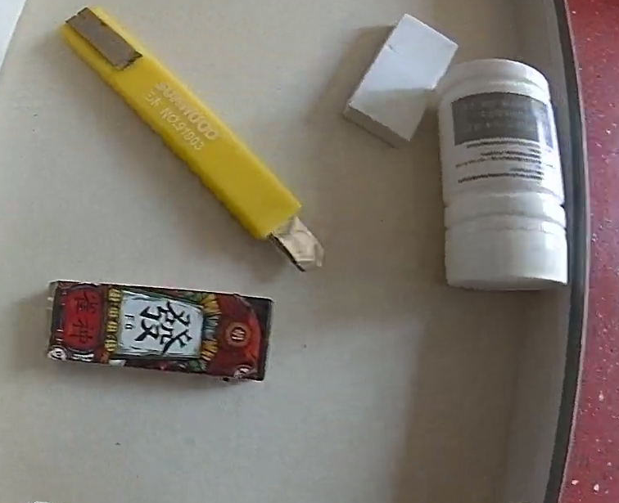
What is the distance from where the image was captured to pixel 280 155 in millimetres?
199

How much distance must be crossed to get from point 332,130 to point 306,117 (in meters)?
0.01

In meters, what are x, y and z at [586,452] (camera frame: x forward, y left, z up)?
(0.221, -0.149, -0.097)

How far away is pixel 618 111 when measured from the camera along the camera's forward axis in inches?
10.28

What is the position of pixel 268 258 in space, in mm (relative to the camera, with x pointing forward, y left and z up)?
(189, 15, -3)

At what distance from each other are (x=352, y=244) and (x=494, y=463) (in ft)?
0.37

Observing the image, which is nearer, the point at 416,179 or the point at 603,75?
the point at 416,179

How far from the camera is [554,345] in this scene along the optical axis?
0.19 meters

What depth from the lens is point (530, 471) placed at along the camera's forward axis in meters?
0.18

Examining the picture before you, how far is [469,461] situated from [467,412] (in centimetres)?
2.1

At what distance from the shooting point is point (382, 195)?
0.672 ft

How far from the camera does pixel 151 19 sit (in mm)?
200

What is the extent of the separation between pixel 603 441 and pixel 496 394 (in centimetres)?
8.9

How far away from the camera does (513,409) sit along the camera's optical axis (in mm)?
200

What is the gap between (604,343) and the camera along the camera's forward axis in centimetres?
23.2

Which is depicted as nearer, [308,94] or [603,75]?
[308,94]

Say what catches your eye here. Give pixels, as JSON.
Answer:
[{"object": "white bottle", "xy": [502, 177]}, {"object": "white block", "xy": [401, 80]}, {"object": "patterned small box", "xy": [158, 332]}, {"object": "yellow utility knife", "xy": [181, 135]}]
